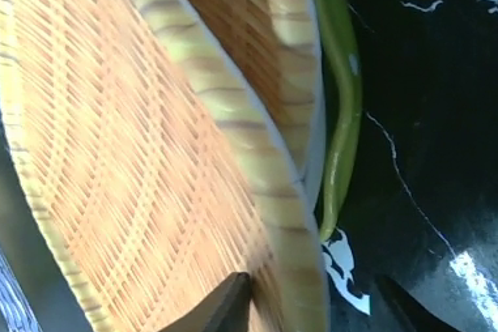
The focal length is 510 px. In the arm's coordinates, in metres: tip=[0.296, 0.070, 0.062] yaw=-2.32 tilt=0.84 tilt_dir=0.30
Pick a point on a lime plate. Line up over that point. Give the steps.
Lime plate: at (344, 96)
Going straight down, the gripper lands at: (414, 221)
Error right in the picture ≈ -0.020 m
Error up in the picture ≈ 0.045 m
Picture right, in the arm's axes = (cos(yaw), sin(yaw)) = (cos(-2.32), sin(-2.32)) = (-0.681, -0.732)
Picture up, in the arm's axes = (-sin(yaw), cos(yaw)) = (0.732, -0.681)
Move = error right × picture right + error up × picture up = -0.020 × (-0.681, -0.732) + 0.045 × (0.732, -0.681) = (0.047, -0.016) m
Target = tip + move = (0.296, 0.070) + (0.047, -0.016) = (0.343, 0.054) m
Length of the move = √(0.047² + (-0.016)²) = 0.050 m
Lined up before the move (within 0.02 m)? 0.050 ≥ 0.02, so no
